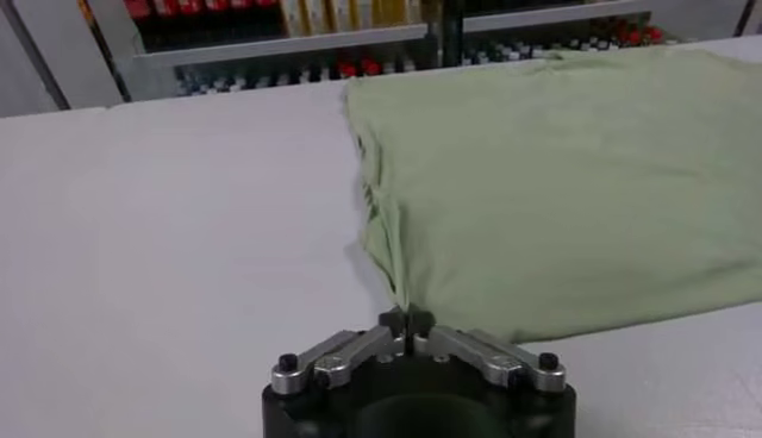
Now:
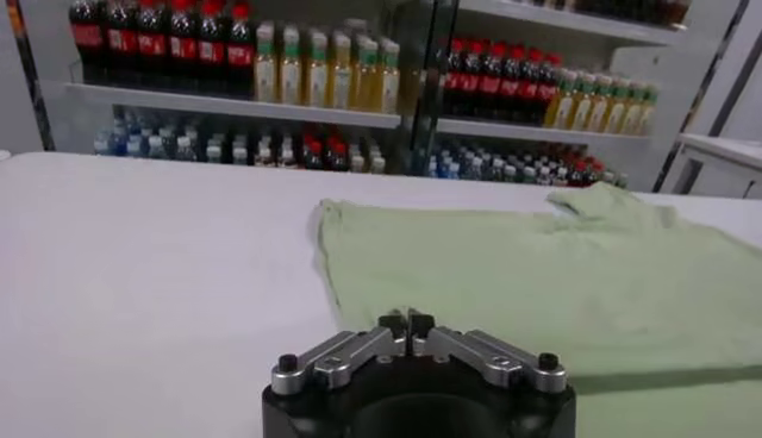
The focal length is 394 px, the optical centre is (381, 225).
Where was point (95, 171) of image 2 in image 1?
[163, 112]
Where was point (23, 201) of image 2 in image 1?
[122, 137]
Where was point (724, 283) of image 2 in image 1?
[699, 115]
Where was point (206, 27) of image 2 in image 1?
out of view
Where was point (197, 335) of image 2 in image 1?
[238, 194]
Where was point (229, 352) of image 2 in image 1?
[259, 201]
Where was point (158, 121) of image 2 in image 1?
[212, 77]
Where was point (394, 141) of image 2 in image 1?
[429, 53]
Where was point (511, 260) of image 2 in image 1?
[486, 123]
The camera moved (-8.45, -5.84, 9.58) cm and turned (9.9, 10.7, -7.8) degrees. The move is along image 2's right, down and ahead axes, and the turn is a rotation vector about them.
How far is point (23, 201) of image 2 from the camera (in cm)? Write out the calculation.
Same point in image 1: (122, 137)
Lens distortion: small
With the camera's turn undone = (122, 137) rotated by (-9.9, -10.7, 7.8) degrees = (25, 155)
Shift in y = 155 - 201 = -46 px
Pixels from centre = 155 - 225 = -70 px
Depth = (focal length × move down - pixels from centre × move ahead) / shift = (394 × (-5.84) - (-70) × 9.58) / (-46) = (-2300.96 - (-670.6)) / (-46) = -1630.36 / (-46) = 35.4 cm
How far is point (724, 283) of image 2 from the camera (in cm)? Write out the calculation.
Same point in image 1: (699, 115)
Lens distortion: small
With the camera's turn undone = (699, 115) rotated by (-9.9, -10.7, 7.8) degrees = (593, 227)
Shift in x = 593 - 724 = -131 px
Pixels from centre = 593 - 381 = 212 px
Depth = (focal length × move right - pixels from centre × move ahead) / shift = (394 × (-8.45) - 212 × 9.58) / (-131) = (-3329.3 - 2030.96) / (-131) = -5360.26 / (-131) = 40.9 cm
